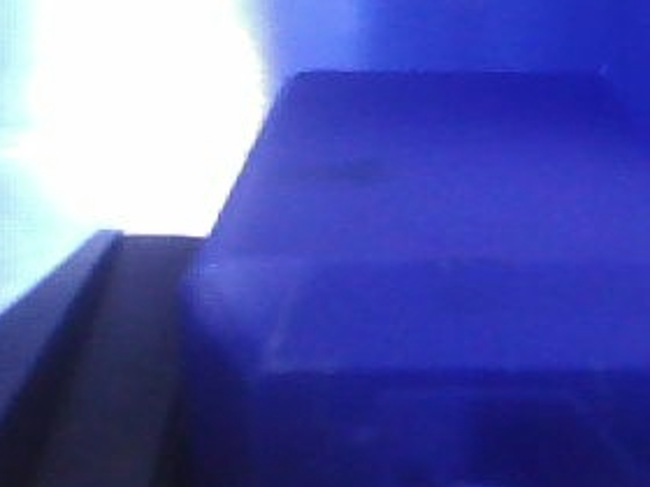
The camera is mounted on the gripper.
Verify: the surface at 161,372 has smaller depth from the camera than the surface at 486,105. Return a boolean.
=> True
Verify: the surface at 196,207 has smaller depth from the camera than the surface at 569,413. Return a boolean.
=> False
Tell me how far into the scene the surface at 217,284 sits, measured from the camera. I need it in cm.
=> 8.7cm.
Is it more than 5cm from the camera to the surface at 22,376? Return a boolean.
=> True
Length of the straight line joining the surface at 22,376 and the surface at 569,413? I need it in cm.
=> 4.1cm.
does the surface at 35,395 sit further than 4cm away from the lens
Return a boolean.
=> True
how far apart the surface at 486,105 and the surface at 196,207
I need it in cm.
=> 7.2cm.
